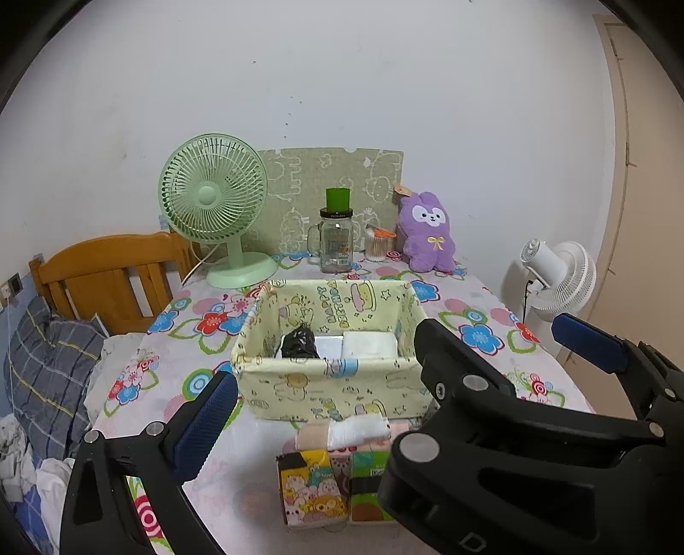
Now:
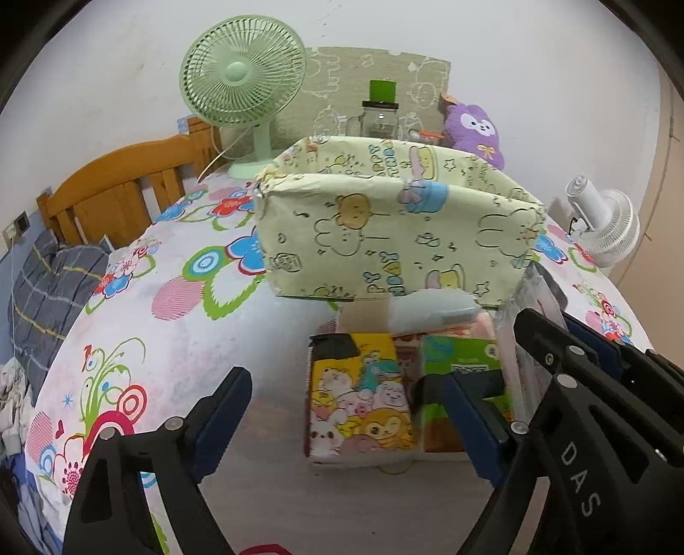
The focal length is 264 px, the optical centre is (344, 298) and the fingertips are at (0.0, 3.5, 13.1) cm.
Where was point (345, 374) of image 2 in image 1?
[300, 477]
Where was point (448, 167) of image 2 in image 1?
[384, 296]
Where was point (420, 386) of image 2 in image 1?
[348, 481]
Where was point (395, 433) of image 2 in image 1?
[333, 508]
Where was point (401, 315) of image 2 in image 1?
[337, 436]
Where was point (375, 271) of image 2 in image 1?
[318, 407]
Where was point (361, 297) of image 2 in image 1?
[311, 423]
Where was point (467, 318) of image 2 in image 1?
[381, 437]
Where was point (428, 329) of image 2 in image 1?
[357, 443]
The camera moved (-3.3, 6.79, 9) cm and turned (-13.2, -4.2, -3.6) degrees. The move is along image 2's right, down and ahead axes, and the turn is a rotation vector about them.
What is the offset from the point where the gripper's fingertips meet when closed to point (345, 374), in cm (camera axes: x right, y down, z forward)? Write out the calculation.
Match in image 1: (300, 477)
Lens distortion: too large to triangulate
Depth ~ 13.4 cm
Right of the camera ~ 0.0 cm
Down from the camera ~ 4.0 cm
From the fingertips = (right, down, depth) - fingertips = (0.0, 4.0, 13.4) - (0.0, 3.5, 13.1) = (0.0, 0.5, 0.3) cm
Between the fingers? yes
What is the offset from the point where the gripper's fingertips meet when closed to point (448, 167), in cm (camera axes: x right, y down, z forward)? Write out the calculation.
Match in image 1: (384, 296)
Lens distortion: too large to triangulate
Depth ~ 25.2 cm
Right of the camera ~ 11.7 cm
Down from the camera ~ -14.7 cm
From the fingertips = (right, down, depth) - fingertips = (11.7, -14.7, 25.2) - (0.0, 3.5, 13.1) = (11.7, -18.2, 12.1) cm
Between the fingers? no
